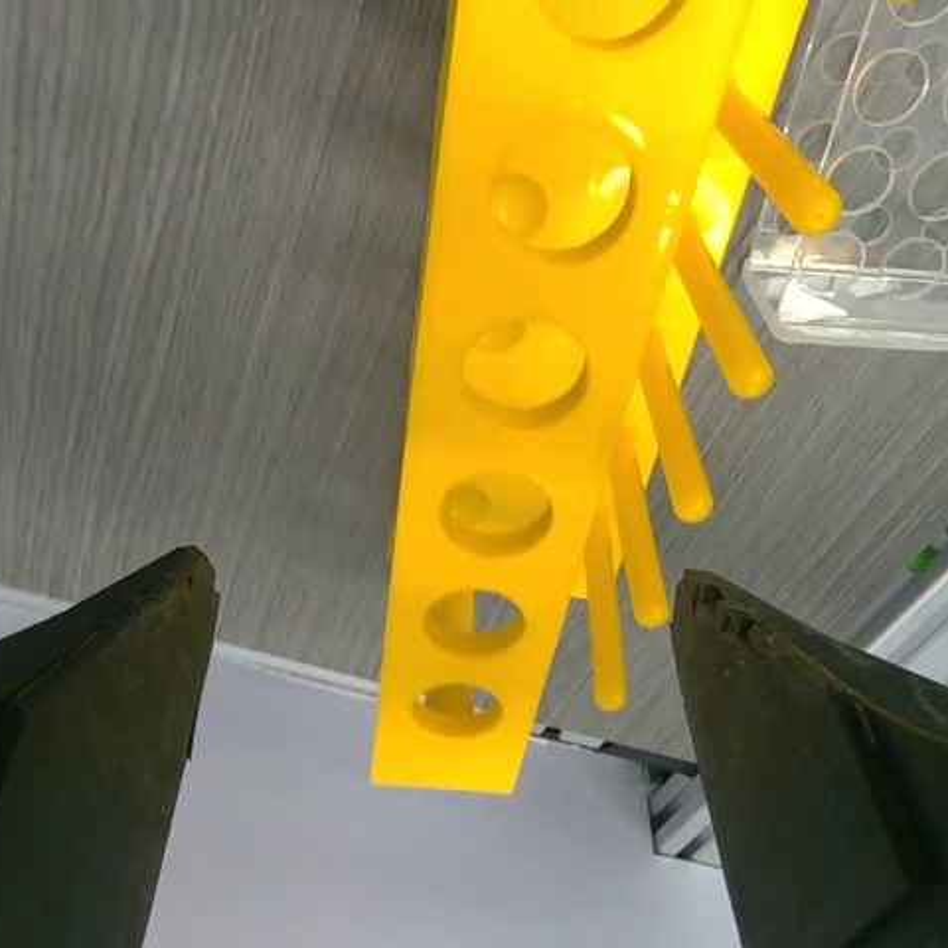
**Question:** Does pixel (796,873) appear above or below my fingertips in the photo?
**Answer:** In the photo, pixel (796,873) is below the fingertips.

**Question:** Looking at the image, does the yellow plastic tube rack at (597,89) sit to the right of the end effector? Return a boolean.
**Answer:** true

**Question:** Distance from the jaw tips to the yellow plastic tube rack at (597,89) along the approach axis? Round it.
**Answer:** Still 3 cm.

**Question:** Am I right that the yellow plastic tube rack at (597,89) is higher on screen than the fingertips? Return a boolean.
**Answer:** True.

